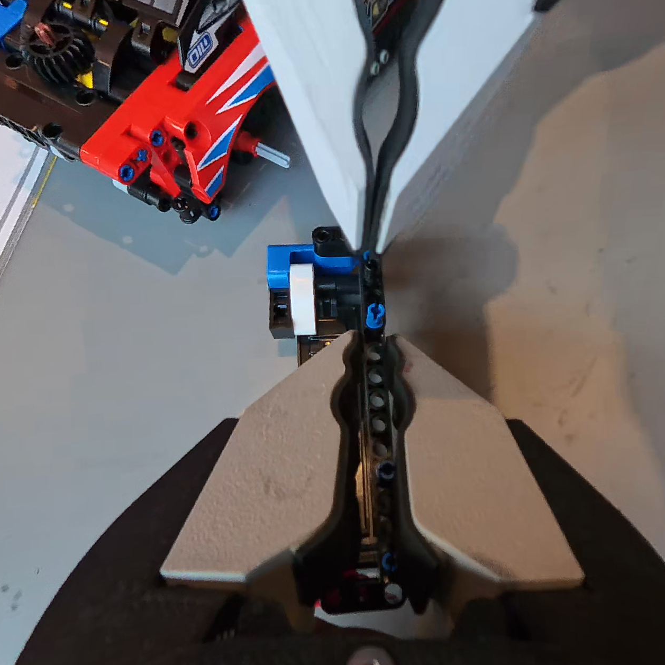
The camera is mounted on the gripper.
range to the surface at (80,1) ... 167 millimetres.
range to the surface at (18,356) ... 182 millimetres.
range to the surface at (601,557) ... 59 millimetres.
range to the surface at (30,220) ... 207 millimetres.
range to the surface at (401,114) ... 109 millimetres.
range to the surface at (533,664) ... 44 millimetres.
